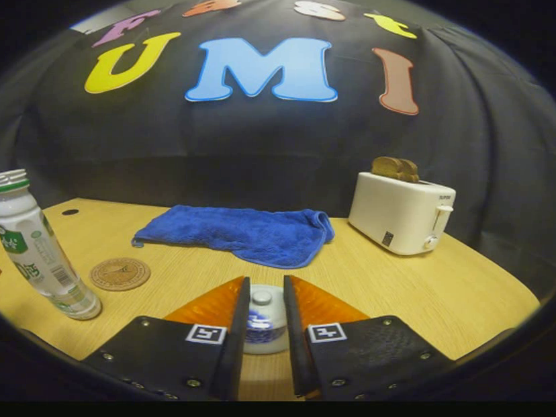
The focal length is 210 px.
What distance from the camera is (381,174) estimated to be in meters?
0.403

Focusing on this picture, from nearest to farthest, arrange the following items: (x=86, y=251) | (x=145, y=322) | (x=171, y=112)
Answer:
(x=145, y=322) → (x=86, y=251) → (x=171, y=112)

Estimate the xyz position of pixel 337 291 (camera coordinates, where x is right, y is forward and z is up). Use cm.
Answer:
(8.0, 23.4, -11.9)

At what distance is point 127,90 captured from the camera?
33.5 cm

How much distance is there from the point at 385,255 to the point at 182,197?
49.1cm

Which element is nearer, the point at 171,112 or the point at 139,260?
the point at 139,260

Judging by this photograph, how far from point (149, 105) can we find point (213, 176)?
29.1cm

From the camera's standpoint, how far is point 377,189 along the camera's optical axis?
0.383 metres

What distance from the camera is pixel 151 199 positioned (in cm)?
48.3

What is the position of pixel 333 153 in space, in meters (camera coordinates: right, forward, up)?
(0.131, 0.443, 0.143)

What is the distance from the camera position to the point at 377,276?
26.7 centimetres

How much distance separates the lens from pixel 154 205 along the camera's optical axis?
0.491 m

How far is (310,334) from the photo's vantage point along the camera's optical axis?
0.212 feet

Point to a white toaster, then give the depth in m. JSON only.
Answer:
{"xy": [401, 213], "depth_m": 0.309}

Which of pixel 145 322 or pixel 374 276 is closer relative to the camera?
pixel 145 322

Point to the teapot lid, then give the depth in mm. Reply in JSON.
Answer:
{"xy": [262, 317], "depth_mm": 110}

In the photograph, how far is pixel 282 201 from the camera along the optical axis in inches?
19.24

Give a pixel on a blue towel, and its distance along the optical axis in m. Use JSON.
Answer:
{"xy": [238, 233], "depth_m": 0.349}

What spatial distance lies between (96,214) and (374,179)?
27.16 inches

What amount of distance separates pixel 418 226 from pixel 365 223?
145mm

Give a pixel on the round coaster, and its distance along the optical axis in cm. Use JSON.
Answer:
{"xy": [121, 273], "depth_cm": 19.6}
